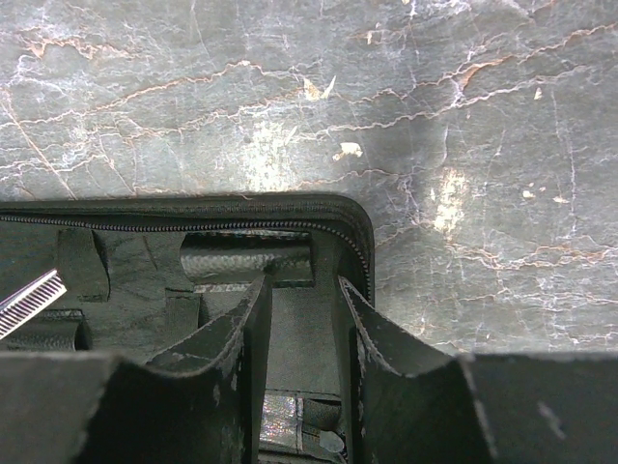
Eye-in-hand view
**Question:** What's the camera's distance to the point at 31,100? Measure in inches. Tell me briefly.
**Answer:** The z-distance from the camera to the point at 31,100 is 6.4 inches.

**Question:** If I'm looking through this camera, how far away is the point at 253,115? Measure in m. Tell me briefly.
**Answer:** The camera sees the point at 253,115 at a depth of 0.144 metres.

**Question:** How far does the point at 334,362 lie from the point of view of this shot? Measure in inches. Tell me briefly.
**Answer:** The point at 334,362 sits 6.5 inches from the camera.

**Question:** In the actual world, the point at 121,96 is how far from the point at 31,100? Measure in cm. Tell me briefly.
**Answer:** Between the point at 121,96 and the point at 31,100, the distance is 4.5 centimetres.

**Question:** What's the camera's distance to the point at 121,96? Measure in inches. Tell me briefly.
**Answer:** From the viewpoint of this photo, the point at 121,96 is 6.0 inches away.

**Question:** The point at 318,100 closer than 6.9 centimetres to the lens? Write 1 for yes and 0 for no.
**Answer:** 0

